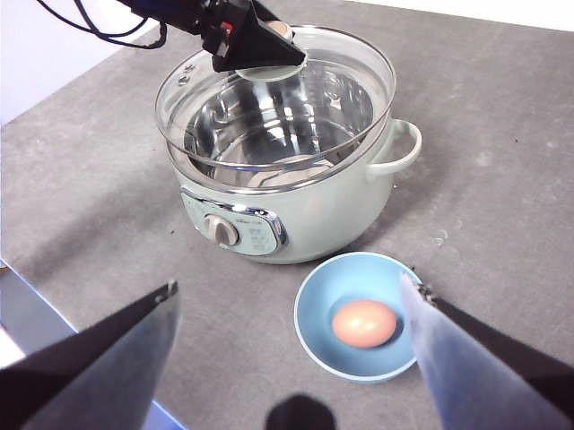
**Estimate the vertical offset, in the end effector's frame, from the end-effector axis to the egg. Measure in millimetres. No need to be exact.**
153 mm down

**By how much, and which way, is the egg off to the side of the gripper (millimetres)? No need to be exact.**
65 mm to the right

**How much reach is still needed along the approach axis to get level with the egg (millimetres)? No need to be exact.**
approx. 189 mm

